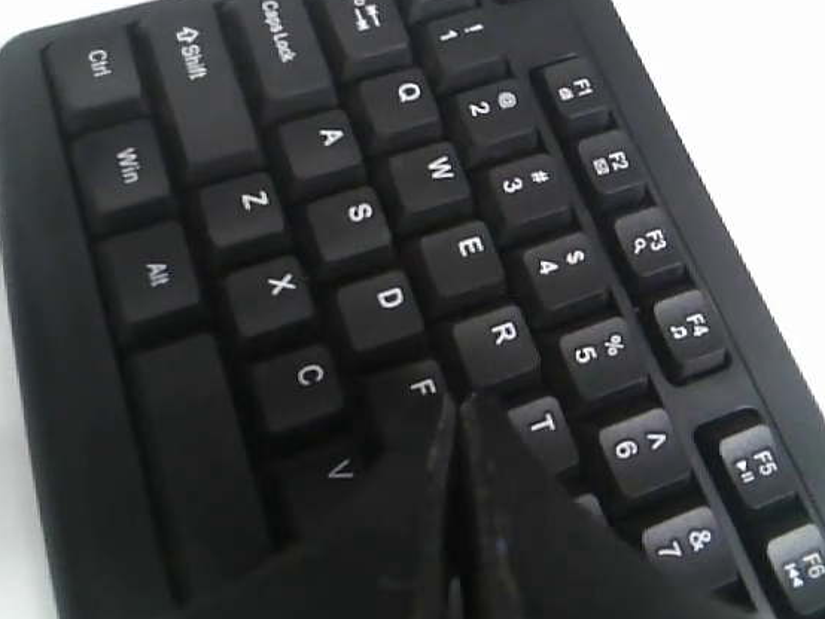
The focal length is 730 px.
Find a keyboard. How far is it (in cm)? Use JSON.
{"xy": [314, 200], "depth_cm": 15.0}
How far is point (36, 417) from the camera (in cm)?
13.9
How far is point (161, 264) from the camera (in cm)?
14.3
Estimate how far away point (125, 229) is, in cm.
14.6
